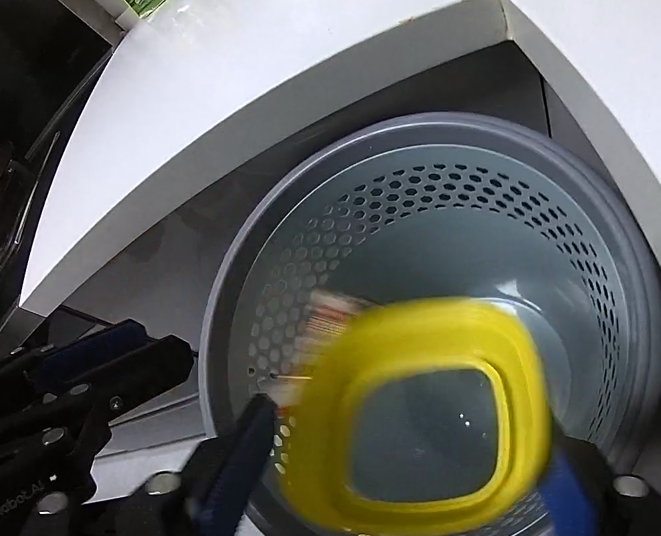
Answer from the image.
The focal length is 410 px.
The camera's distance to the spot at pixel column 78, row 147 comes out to 0.413m.
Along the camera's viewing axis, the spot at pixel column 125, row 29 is 0.631m out.
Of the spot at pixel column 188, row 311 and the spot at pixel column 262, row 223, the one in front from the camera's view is the spot at pixel column 262, row 223.
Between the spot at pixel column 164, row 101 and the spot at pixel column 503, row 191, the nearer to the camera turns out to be the spot at pixel column 503, row 191.
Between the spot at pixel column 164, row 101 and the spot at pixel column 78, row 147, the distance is 0.206m.
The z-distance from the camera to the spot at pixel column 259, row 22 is 0.269m.
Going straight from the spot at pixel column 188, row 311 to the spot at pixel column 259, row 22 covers 0.316m.
